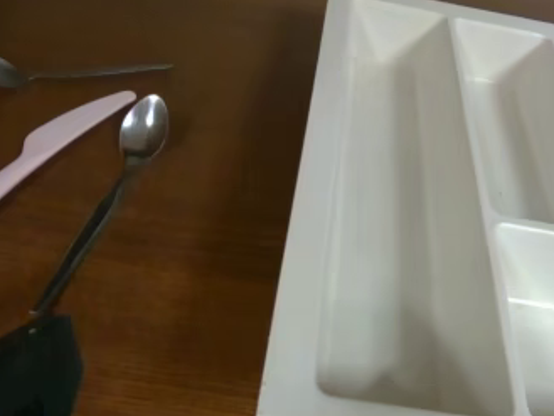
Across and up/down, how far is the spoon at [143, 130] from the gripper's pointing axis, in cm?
left 11.1 cm, then down 5.5 cm

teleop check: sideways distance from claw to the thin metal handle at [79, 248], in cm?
left 12.5 cm

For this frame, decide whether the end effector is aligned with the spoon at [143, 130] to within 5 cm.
no

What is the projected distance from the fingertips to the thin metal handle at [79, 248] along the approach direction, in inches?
5.6 in

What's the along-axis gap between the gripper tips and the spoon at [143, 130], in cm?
20.9 cm

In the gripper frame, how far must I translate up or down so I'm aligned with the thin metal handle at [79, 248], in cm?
down 8.6 cm

